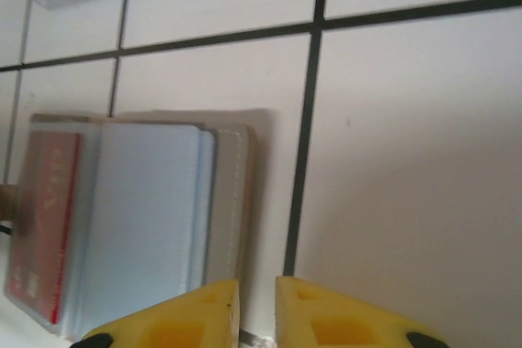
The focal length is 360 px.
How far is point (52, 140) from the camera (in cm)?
17.7
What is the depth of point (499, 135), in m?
0.08
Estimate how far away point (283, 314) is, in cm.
7.4
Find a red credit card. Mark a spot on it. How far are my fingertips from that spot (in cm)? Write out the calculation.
Where the fingertips would meet: at (257, 296), depth ≈ 9.3 cm
Red credit card: at (49, 170), depth ≈ 17.4 cm
Forward = object depth - fingertip depth = 17.4 - 9.3 = 8.1 cm
Right of the fingertips ≈ -9.9 cm
Down from the fingertips ≈ -3.1 cm
Total distance = √(forward² + right² + down²) = √(8.1² + (-9.9)² + (-3.1)²) = 13.2 cm
